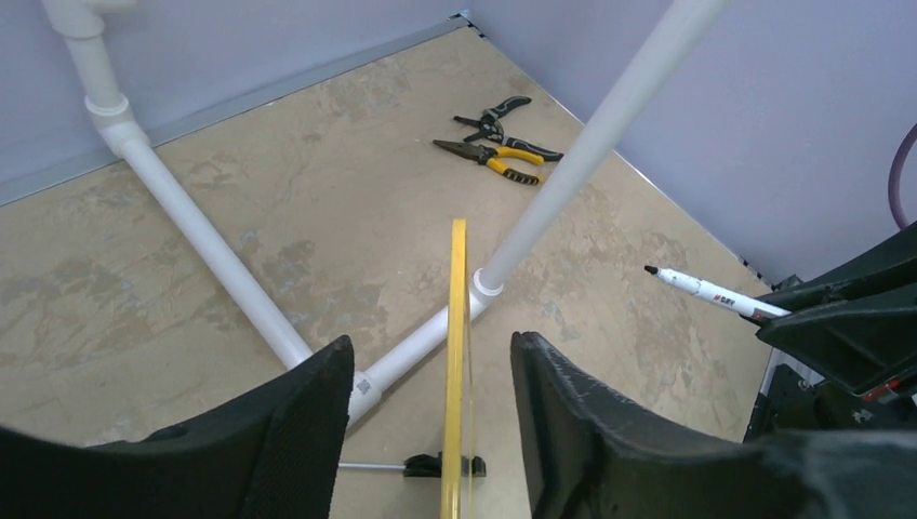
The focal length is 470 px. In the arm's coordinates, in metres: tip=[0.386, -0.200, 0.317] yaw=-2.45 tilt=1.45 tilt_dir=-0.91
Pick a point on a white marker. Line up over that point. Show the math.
White marker: pixel (702, 289)
Spot straight below the gripper: (340, 489)
Error right in the image ≈ 0.144 m
Error up in the image ≈ 0.060 m
Image right, in the arm's axes = (cos(yaw), sin(yaw)) = (cos(-2.45), sin(-2.45)) = (-0.770, -0.638)
Image up, in the arm's axes = (-sin(yaw), cos(yaw)) = (0.638, -0.770)
Move = error right * image right + error up * image up = 0.144 * (-0.770, -0.638) + 0.060 * (0.638, -0.770) = (-0.073, -0.138) m
Target = tip + move = (0.386, -0.200) + (-0.073, -0.138) = (0.313, -0.338) m
Distance to move = sqrt((-0.073)^2 + (-0.138)^2) = 0.156 m
Lined up before moving (within 0.02 m)? 0.156 >= 0.02, so no
